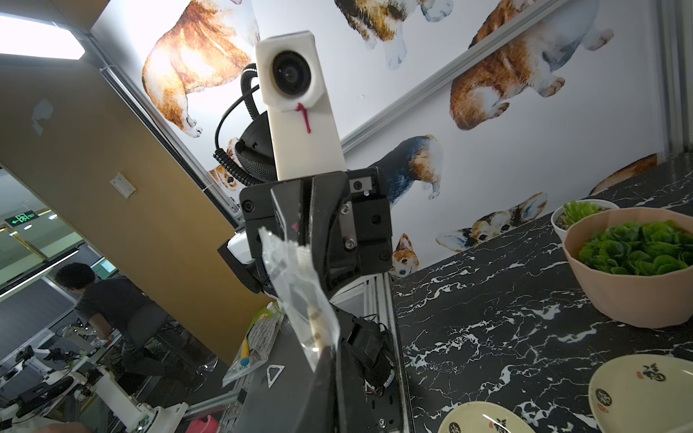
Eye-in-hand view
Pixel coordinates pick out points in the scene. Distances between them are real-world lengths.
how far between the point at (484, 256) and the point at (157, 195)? 107 centimeters
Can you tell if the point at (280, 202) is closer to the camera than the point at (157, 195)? yes
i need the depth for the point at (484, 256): 62 centimeters
